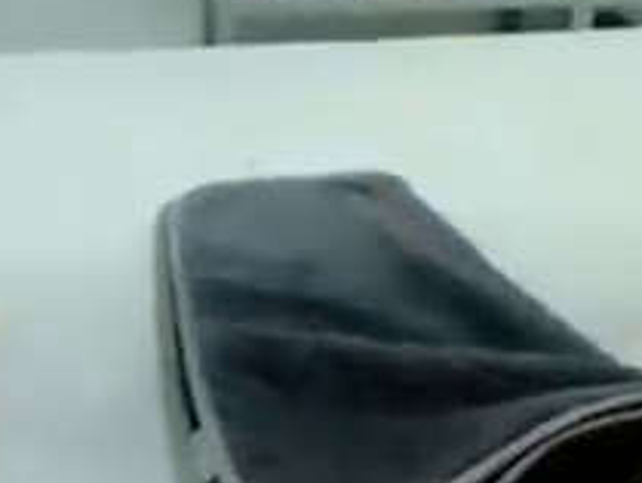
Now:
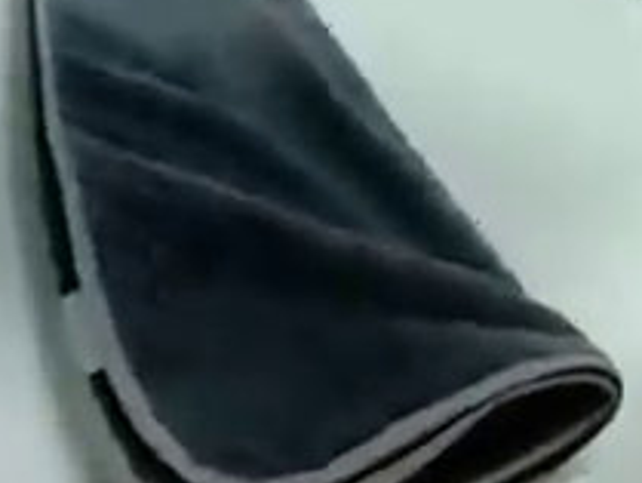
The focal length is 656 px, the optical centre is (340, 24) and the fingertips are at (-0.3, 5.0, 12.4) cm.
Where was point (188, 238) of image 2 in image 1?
[291, 378]
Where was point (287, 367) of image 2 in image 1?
[369, 452]
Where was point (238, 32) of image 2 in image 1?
[341, 228]
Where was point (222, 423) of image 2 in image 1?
out of view
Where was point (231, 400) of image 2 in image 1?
[317, 481]
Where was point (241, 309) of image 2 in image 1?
[333, 419]
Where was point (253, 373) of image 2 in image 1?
[339, 460]
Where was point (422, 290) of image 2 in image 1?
[497, 377]
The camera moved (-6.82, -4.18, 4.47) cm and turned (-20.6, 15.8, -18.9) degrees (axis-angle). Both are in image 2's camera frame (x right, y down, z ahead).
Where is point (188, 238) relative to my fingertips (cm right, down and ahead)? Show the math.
Match in image 1: (291, 378)
Lens distortion: too large to triangulate
Depth by eye ≈ 20.1 cm
Right of the camera ≈ -4.9 cm
Down from the camera ≈ 6.9 cm
From the fingertips = (right, down, depth) - fingertips = (-4.9, 6.9, 20.1) - (-0.3, 5.0, 12.4) = (-4.6, 1.9, 7.7) cm
Would closing now pinch that exact spot? no
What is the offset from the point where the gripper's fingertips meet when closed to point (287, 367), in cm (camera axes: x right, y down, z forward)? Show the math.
Match in image 1: (369, 452)
Lens distortion: too large to triangulate
Depth by eye ≈ 17.8 cm
Right of the camera ≈ -1.6 cm
Down from the camera ≈ 10.3 cm
From the fingertips = (right, down, depth) - fingertips = (-1.6, 10.3, 17.8) - (-0.3, 5.0, 12.4) = (-1.3, 5.3, 5.4) cm
Would closing now pinch that exact spot? no
